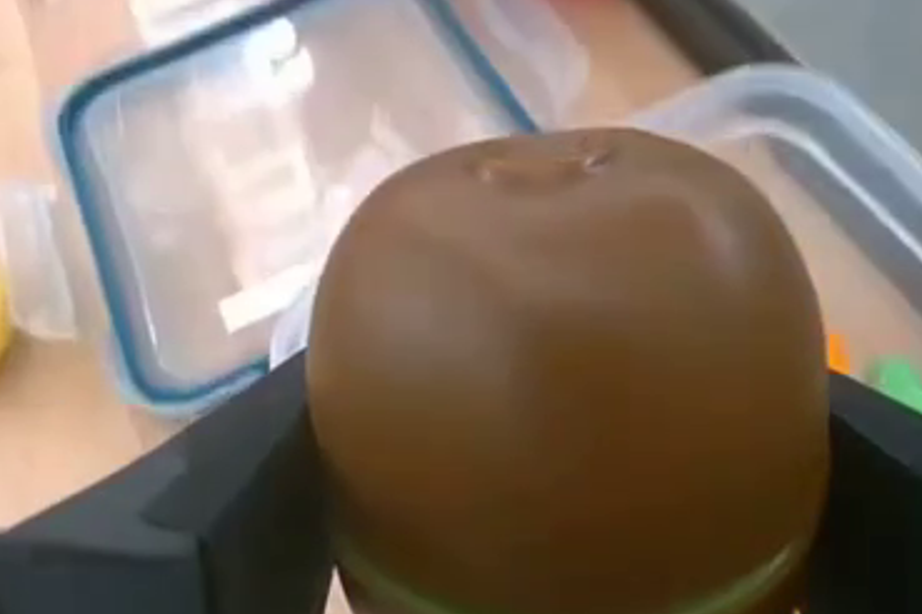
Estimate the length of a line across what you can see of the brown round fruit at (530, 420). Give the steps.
Actual size ≈ 4.9 cm
Opposite edges: (311, 420), (828, 420)
Size in pixels = 828 − 311 = 517 px
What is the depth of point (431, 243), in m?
0.076
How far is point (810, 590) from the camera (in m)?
0.087
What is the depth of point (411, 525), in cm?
7.1
